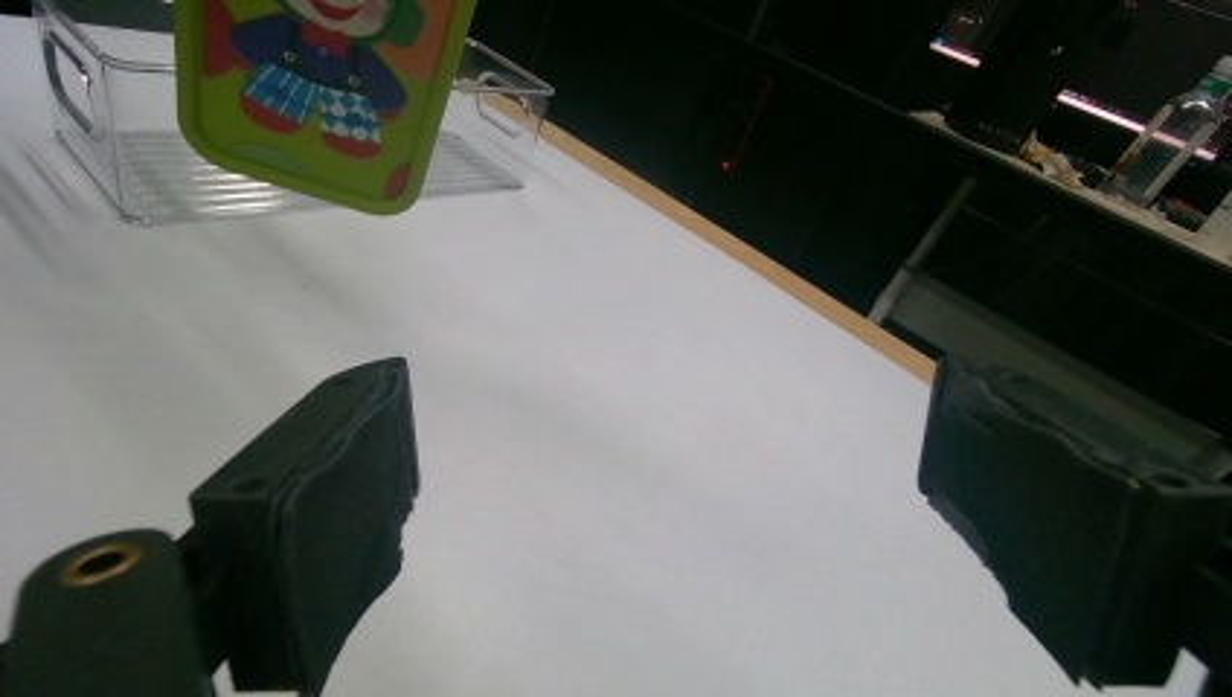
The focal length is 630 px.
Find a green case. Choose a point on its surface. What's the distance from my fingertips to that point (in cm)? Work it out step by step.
Where the fingertips would meet: pixel (664, 385), depth ≈ 11.2 cm
Green case: pixel (315, 79), depth ≈ 19.0 cm
Forward = object depth − fingertip depth = 19.0 − 11.2 = 7.8 cm
Right of the fingertips ≈ -10.0 cm
Down from the fingertips ≈ -8.8 cm
Distance = √(forward² + right² + down²) = √(7.8² + (-10.0)² + (-8.8)²) = 15.4 cm
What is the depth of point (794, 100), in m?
1.822
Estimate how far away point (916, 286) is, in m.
1.647
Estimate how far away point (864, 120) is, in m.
1.069
